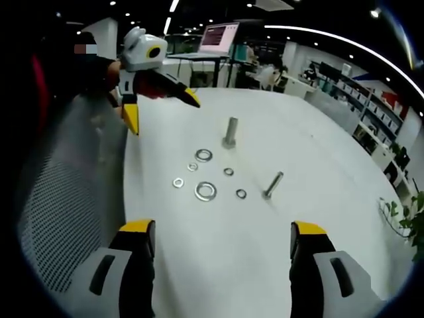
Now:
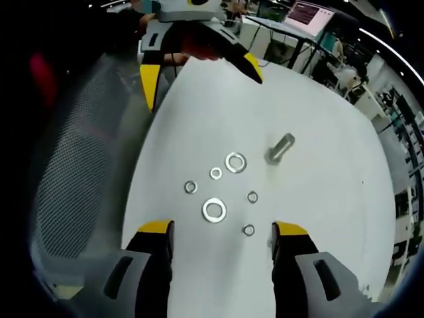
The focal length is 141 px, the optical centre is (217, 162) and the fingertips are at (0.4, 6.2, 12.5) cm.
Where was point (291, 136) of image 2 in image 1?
[234, 118]
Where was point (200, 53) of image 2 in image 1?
[152, 94]
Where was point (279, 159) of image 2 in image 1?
[234, 141]
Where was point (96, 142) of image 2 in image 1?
[81, 169]
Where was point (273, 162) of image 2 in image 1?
[231, 145]
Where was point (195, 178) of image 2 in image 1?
[178, 175]
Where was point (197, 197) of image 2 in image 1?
[186, 187]
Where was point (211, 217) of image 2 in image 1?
[205, 197]
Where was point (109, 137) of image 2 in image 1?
[91, 163]
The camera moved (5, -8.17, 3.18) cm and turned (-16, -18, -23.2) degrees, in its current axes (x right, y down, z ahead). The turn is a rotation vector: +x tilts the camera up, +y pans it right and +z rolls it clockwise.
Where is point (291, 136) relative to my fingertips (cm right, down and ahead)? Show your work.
In image 1: (234, 118)
Lens distortion: noticeable, but triangulation still works here
Without the rotation = (234, 118) rotated by (16, 18, 23.2) degrees = (318, 85)
Disparity in y = 85 - 136 = -51 px
Pixels from centre = 85 - 162 = -77 px
Depth = (focal length · move down - pixels from centre · move ahead) / disparity = (141 · (-8.17) - (-77) · 3.18) / (-51) = (-1151.97 - (-244.86)) / (-51) = -907.11 / (-51) = 17.8 cm
Right of the camera ≈ 10.7 cm
Down from the camera ≈ -3.6 cm
From the fingertips = (right, down, depth) - fingertips = (10.7, -3.6, 17.8) - (0.4, 6.2, 12.5) = (10.3, -9.8, 5.3) cm
Is that point where the fingertips would close? no
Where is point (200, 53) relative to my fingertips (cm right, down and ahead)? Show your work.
In image 1: (152, 94)
Lens distortion: too large to triangulate
Estimated depth ≈ 17.0 cm
Right of the camera ≈ -2.6 cm
Down from the camera ≈ -17.0 cm
From the fingertips = (right, down, depth) - fingertips = (-2.6, -17.0, 17.0) - (0.4, 6.2, 12.5) = (-3.0, -23.2, 4.5) cm
Is that point where the fingertips would close? no
